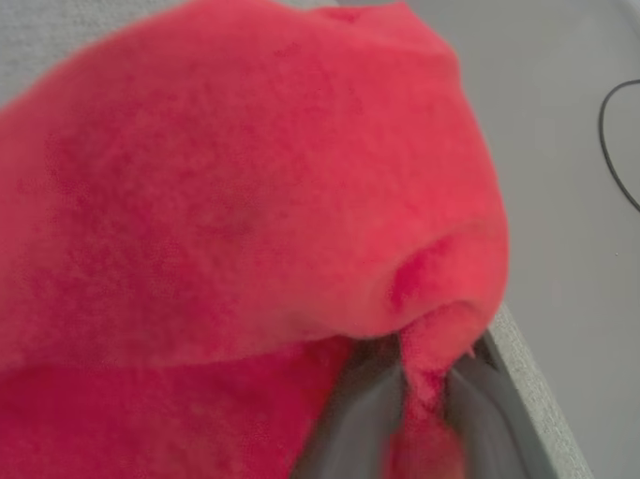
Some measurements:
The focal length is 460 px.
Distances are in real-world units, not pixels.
**how far between the point at x=595, y=407 and the point at x=544, y=273**
15.2 cm

**Camera-to-point at x=595, y=407 range?**
43.1 cm

**If I'm looking through this camera, how far away is the point at x=639, y=291?**
48.2 cm

**how far away is the point at x=557, y=284 from the point at x=540, y=329**
5.8 cm

**Distance of the point at x=557, y=284 from the lens?**
47.9 cm

**I want to know how far the point at x=590, y=300 is from the camera.**
47.4 cm

**From where this photo was taken, how far away is the point at x=540, y=329?**
46.1 cm

